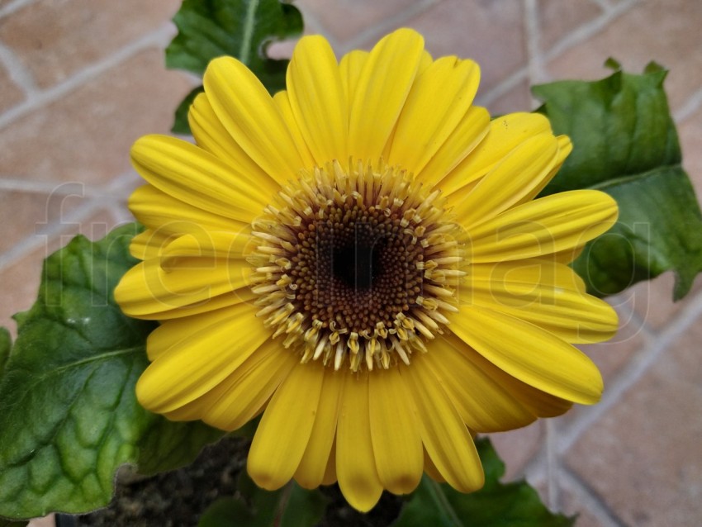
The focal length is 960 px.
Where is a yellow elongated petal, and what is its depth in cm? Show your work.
Pixel: (544, 305)
Edge pixels: (467, 282), (617, 325)
Apparent size = √((617 - 467)² + (325 - 282)²) = 156 px
Physical size ≈ 3.0 cm
Distance = focal length · physical size / apparent size = 960 · 3.0 / 156 = 18.5 cm
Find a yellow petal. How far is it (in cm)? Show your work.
Pixel: (529, 353)
Edge pixels: (452, 315), (600, 392)
Apparent size = √((600 - 452)² + (392 - 315)²) = 167 px
Physical size ≈ 3.1 cm
Distance = focal length · physical size / apparent size = 960 · 3.1 / 167 = 17.8 cm
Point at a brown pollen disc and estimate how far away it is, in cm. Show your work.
Pixel: (355, 265)
Edge pixels: (254, 252), (459, 278)
Apparent size = √((459 - 254)² + (278 - 252)²) = 207 px
Physical size ≈ 4.2 cm
Distance = focal length · physical size / apparent size = 960 · 4.2 / 207 = 19.5 cm
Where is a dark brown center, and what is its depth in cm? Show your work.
Pixel: (356, 268)
Edge pixels: (291, 263), (420, 274)
Apparent size = √((420 - 291)² + (274 - 263)²) = 129 px
Physical size ≈ 2.7 cm
Distance = focal length · physical size / apparent size = 960 · 2.7 / 129 = 20.1 cm
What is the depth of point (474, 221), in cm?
18.7
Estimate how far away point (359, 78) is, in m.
0.18
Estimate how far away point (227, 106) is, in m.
0.18
